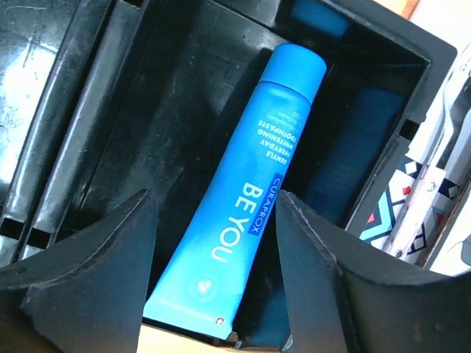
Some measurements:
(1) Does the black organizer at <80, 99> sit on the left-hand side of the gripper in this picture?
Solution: Yes.
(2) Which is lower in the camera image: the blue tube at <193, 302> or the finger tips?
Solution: The blue tube at <193, 302>.
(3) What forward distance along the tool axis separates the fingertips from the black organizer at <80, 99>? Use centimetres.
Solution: Roughly 1.2 cm.
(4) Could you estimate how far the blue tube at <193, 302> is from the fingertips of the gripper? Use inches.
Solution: Roughly 2.5 in.
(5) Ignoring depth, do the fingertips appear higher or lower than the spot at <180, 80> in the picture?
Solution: Lower.
